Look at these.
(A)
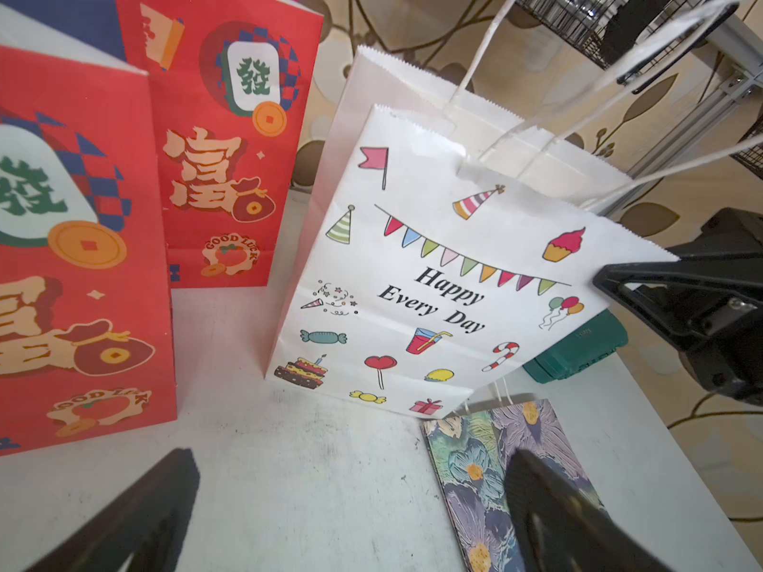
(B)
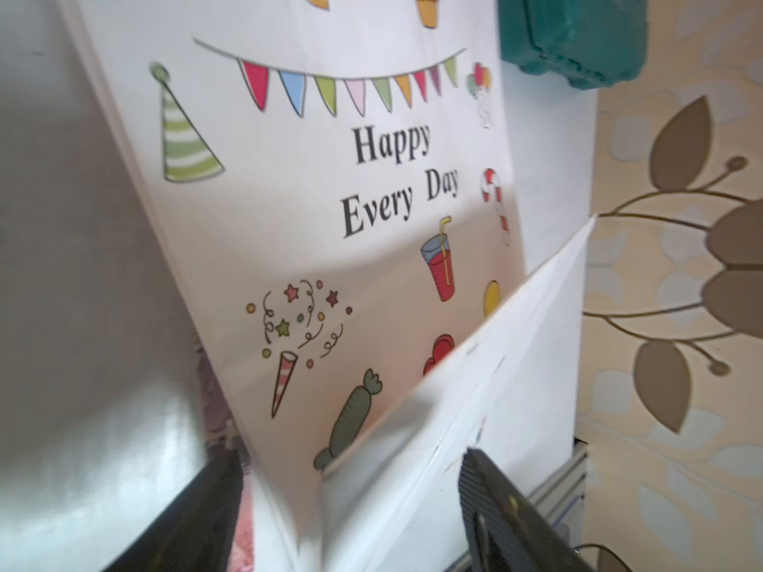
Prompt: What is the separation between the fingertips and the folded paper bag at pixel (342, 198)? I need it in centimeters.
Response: Distance from the claw tips to the folded paper bag at pixel (342, 198) is estimated at 9.8 centimetres.

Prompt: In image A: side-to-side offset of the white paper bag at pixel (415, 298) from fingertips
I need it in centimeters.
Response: Relative to the jaws, the side-to-side position of the white paper bag at pixel (415, 298) is 4.7 centimetres right.

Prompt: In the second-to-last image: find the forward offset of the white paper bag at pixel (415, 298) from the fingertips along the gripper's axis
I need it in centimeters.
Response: Along the gripper's pointing direction, the white paper bag at pixel (415, 298) lies ahead of the fingertips by 14.7 centimetres.

